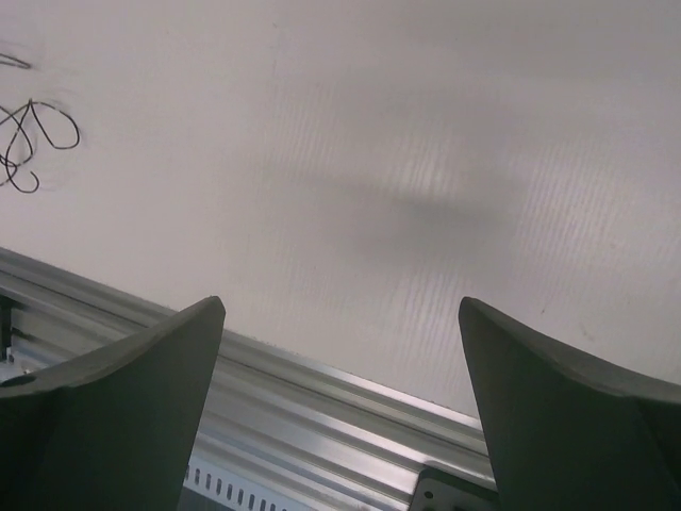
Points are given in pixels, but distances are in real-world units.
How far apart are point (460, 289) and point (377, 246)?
6.2 centimetres

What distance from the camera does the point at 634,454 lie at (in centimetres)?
6.0

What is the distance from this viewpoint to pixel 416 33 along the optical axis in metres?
0.255

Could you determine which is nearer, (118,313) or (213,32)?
(213,32)

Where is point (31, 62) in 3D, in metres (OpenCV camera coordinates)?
(-0.260, -0.164, 0.342)

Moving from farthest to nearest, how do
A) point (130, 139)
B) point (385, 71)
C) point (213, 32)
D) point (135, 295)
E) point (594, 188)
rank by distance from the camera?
point (135, 295) → point (130, 139) → point (213, 32) → point (385, 71) → point (594, 188)

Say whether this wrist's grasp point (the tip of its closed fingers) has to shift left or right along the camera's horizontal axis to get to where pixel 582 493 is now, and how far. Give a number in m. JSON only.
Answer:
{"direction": "right", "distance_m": 0.045}

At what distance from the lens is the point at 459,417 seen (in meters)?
0.295

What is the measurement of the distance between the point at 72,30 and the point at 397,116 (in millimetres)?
273

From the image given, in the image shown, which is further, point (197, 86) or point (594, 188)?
point (197, 86)

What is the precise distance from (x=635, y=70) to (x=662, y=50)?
14 mm

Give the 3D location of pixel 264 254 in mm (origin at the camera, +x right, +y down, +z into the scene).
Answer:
(-59, -3, 314)

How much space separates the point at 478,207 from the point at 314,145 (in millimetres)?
118

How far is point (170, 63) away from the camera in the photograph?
311 mm

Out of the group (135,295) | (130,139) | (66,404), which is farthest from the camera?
(135,295)

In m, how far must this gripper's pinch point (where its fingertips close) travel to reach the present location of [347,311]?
0.155

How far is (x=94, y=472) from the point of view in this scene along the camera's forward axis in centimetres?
7.4

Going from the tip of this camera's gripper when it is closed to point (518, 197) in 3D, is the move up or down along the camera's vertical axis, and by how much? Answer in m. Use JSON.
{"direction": "up", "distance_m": 0.055}

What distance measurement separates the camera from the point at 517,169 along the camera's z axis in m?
0.252

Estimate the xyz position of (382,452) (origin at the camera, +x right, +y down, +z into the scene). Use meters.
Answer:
(0.030, 0.149, 0.317)

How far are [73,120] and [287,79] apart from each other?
0.639 ft

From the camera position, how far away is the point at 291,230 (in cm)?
30.4

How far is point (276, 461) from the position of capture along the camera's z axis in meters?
0.345

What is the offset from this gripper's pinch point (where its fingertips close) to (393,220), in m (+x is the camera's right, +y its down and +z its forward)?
(0.035, -0.043, 0.131)

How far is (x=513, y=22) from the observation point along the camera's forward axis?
0.783 ft
